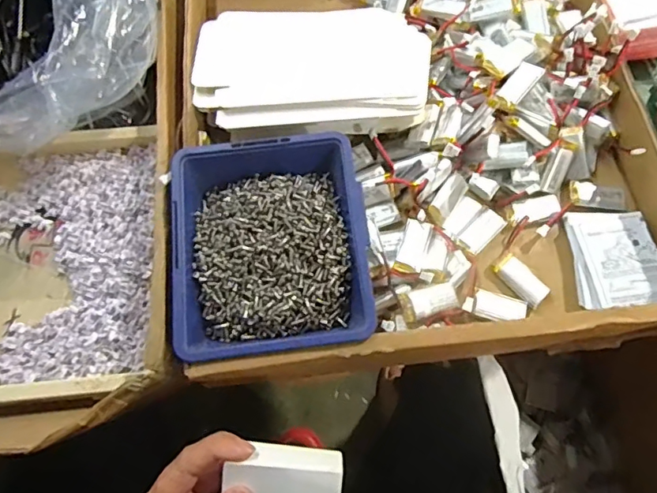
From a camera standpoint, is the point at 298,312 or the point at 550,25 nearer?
the point at 298,312

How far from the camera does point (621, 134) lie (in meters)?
0.390

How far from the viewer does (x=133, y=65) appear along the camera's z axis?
36.9cm

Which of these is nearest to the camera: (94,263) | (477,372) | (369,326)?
(369,326)

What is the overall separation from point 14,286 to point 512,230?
368 mm

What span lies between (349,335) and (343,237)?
65 millimetres

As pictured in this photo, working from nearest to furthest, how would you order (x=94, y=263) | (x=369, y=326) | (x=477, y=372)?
1. (x=369, y=326)
2. (x=94, y=263)
3. (x=477, y=372)

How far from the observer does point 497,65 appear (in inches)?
14.98

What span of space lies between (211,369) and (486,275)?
0.204 meters

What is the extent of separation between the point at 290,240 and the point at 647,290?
0.818ft

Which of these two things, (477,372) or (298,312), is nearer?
(298,312)

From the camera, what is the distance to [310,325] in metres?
0.331

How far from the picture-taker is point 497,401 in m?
0.712

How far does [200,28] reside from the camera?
1.317 feet

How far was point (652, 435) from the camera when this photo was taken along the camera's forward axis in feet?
2.645

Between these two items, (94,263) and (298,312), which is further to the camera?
(94,263)

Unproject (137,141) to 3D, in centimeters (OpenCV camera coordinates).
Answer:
(-15.2, -8.5, 40.0)

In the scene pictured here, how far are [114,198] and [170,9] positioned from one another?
166 mm

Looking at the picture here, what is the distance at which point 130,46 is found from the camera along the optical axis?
14.18 inches

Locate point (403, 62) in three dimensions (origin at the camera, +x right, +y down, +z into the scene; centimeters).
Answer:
(5.7, -14.0, 36.8)

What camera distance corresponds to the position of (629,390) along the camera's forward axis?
89.9cm

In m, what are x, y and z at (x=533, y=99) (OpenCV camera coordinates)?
(0.161, -0.116, 0.384)

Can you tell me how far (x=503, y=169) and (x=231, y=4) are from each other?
0.302m
